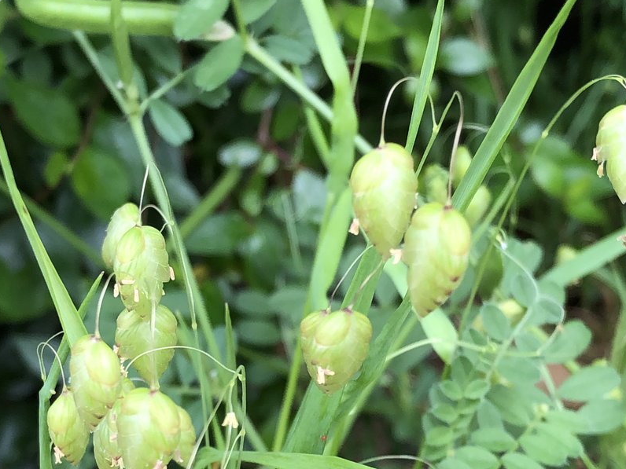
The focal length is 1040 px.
(1) depth of the green seed pod at column 384, row 194
Solution: Roughly 15.0 cm
(2) i need the depth for pixel column 550, row 302
Solution: Roughly 24.0 cm
(3) Estimate how far pixel column 101, row 393 lies from the green seed pod at column 384, row 194 in the physical scene.
Solution: Roughly 5.2 cm
(4) Depth reading at pixel column 377, row 230?
Solution: Roughly 15.1 cm
(5) I want to know how far pixel column 101, row 393 is from the camera.
Solution: Roughly 15.9 cm
(6) What's the depth to pixel column 96, row 18?
Solution: Roughly 24.1 cm
